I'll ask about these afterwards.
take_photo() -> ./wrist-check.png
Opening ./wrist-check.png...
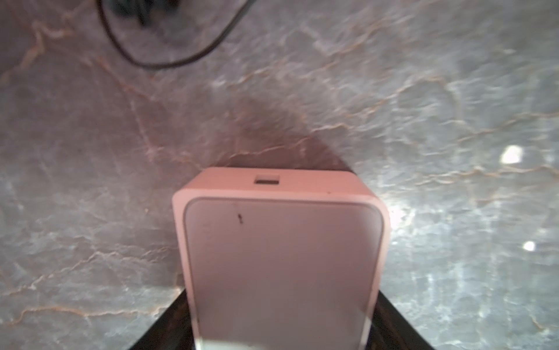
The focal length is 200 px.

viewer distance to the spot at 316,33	7 cm.
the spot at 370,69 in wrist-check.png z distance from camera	7 cm.
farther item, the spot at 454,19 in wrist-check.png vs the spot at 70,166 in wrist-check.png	The spot at 70,166 in wrist-check.png.
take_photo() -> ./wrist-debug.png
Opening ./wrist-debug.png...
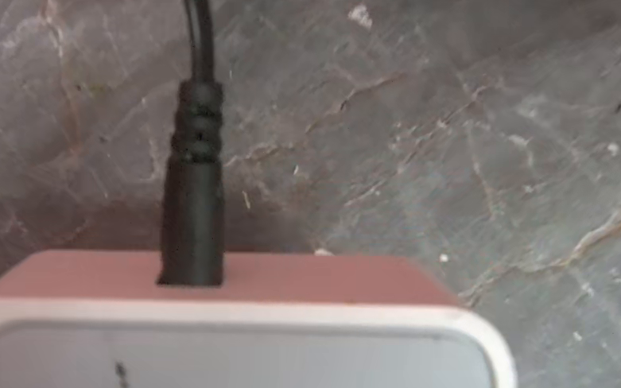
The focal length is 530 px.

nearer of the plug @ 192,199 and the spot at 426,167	The plug @ 192,199.
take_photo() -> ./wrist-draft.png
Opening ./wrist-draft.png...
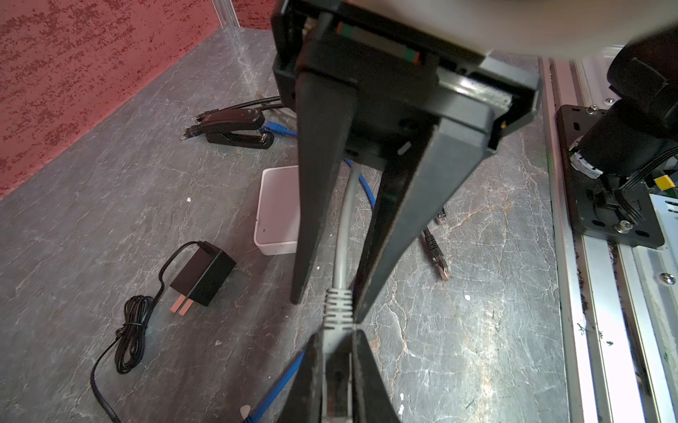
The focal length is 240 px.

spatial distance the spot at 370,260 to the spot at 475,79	8 cm.
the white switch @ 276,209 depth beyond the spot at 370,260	17 cm.
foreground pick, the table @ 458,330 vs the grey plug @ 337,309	The grey plug.
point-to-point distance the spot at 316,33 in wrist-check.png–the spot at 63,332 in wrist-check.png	20 cm.
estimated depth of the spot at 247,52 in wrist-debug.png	14 cm.
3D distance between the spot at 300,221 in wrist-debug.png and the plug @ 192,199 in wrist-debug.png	7 cm.
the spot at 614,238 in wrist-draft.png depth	24 cm.
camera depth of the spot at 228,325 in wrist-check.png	7 cm.
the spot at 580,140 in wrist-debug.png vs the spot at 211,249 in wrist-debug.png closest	The spot at 211,249 in wrist-debug.png.
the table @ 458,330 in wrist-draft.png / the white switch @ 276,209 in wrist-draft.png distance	21 cm.
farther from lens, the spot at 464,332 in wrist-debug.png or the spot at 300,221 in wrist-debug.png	The spot at 300,221 in wrist-debug.png.
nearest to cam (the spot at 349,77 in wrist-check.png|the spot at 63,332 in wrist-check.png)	The spot at 349,77 in wrist-check.png.
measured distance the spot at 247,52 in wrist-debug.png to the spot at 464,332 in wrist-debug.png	9 cm.
